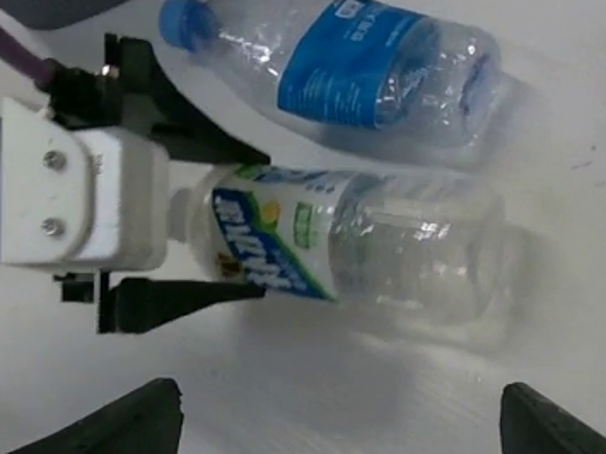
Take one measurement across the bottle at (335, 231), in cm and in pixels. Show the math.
Real size ~ 6.5 cm
Edges: (331, 301), (339, 172)
Size in pixels = sqrt((339 - 331)**2 + (301 - 172)**2) = 129 px
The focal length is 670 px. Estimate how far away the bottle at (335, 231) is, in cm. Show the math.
Distance from the camera = focal length * real size / size in pixels = 670 * 6.5 / 129 = 33.8 cm
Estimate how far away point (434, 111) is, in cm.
35.7
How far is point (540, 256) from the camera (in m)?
0.355
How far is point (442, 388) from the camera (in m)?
0.354
